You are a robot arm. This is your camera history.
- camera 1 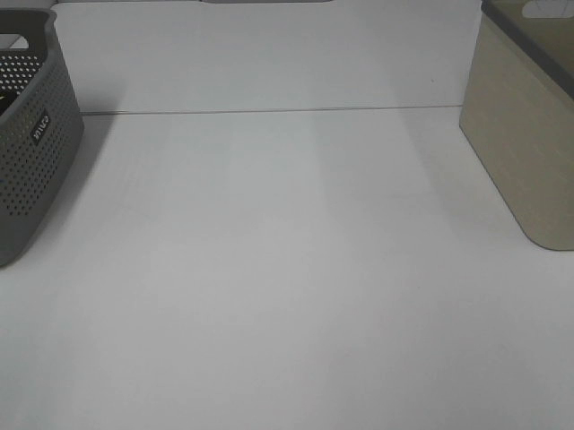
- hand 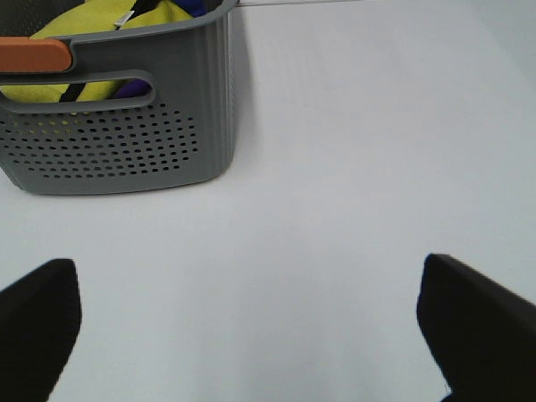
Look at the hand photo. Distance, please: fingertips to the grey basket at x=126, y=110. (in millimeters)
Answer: 252 millimeters
